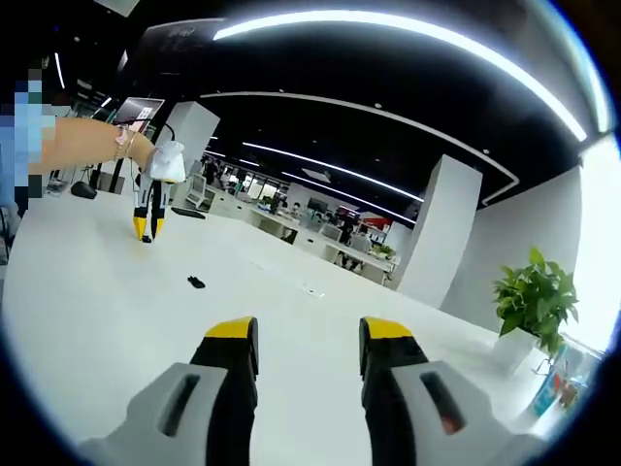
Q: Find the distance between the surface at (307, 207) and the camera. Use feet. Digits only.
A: 13.3
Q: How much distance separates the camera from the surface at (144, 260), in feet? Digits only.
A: 0.8
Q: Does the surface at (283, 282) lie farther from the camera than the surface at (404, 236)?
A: No.
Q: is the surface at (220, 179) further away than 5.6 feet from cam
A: Yes.
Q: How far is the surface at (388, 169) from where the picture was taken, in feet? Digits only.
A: 12.0
